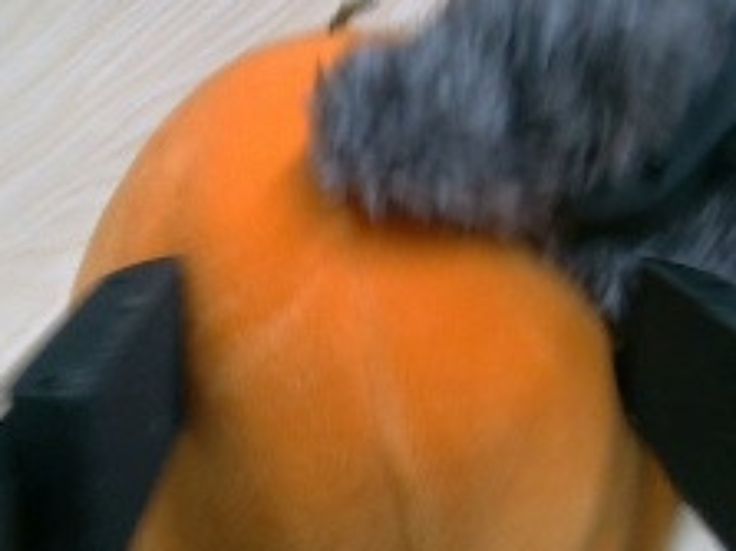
What's the camera's distance to the spot at <143, 4>? A rough figure will do. -> 33 cm
Tell me which of the spot at <460, 11> and the spot at <90, 447> is more distant from the lens. -> the spot at <460, 11>
please estimate depth for the spot at <655, 166>
A rough figure will do. -> 9 cm
How far back from the lens is the spot at <546, 123>? A rough figure will do. -> 9 cm
